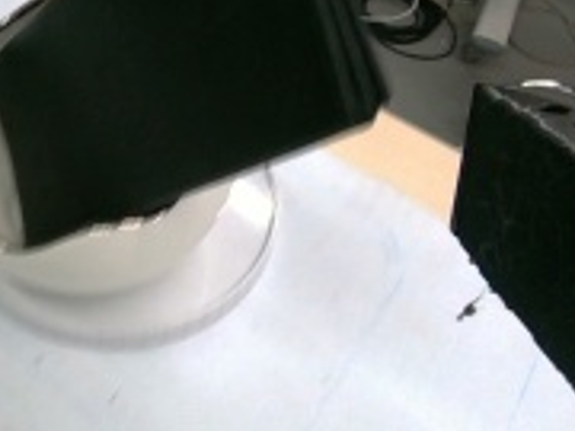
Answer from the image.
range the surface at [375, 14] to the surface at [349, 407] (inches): 53.9
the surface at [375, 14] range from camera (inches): 61.9
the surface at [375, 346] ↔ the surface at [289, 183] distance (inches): 4.0
